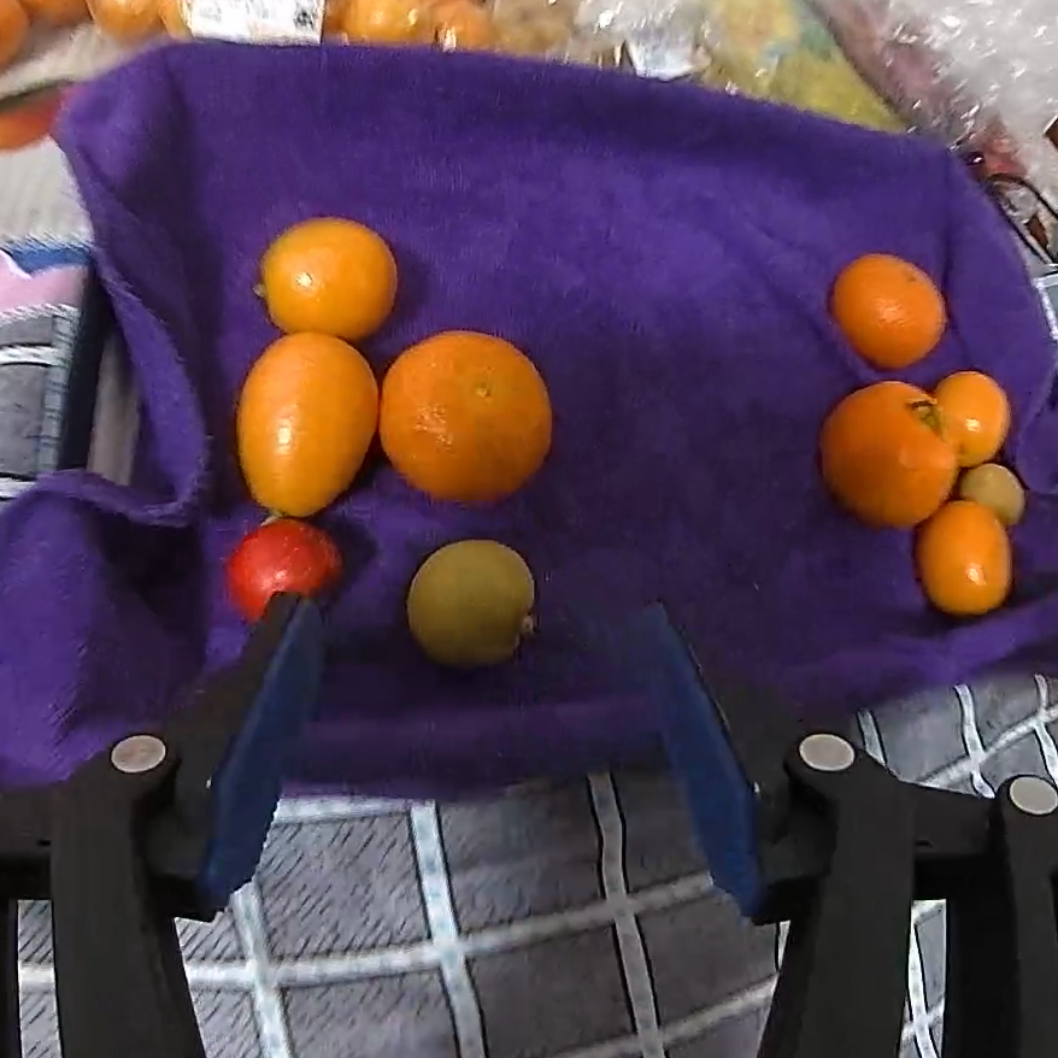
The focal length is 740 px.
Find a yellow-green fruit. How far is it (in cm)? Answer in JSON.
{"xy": [471, 600], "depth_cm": 15.1}
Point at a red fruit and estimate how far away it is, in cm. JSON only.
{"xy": [284, 568], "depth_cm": 14.7}
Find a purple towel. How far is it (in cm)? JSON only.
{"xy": [616, 188], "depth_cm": 25.0}
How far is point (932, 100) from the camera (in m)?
0.28
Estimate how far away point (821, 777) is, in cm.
6.8
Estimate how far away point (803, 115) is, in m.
0.26
